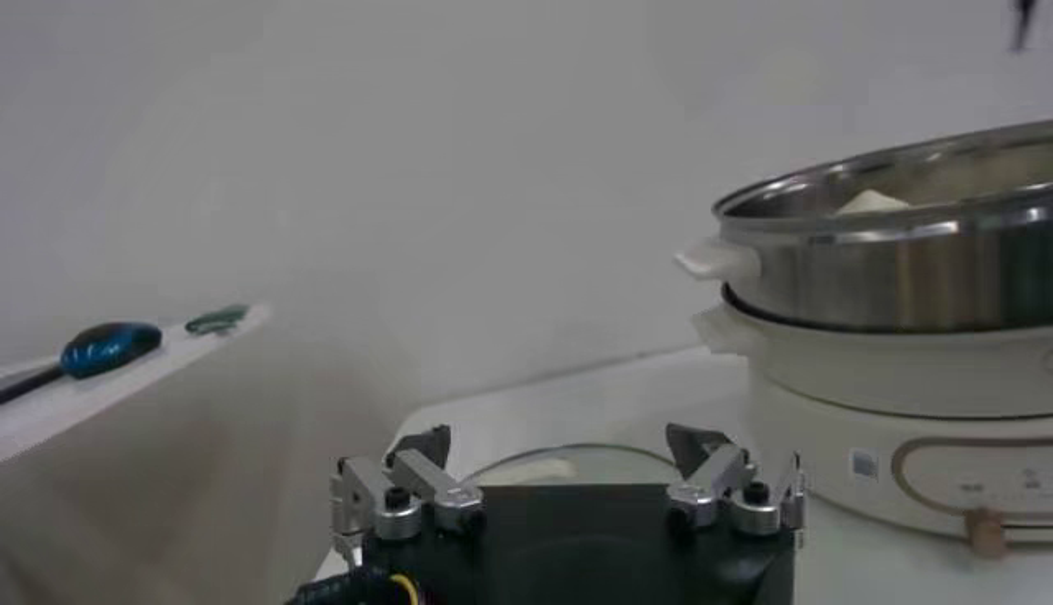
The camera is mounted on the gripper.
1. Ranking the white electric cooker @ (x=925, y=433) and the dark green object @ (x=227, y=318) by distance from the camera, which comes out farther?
It's the dark green object.
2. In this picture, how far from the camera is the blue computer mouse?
0.470 metres, roughly.
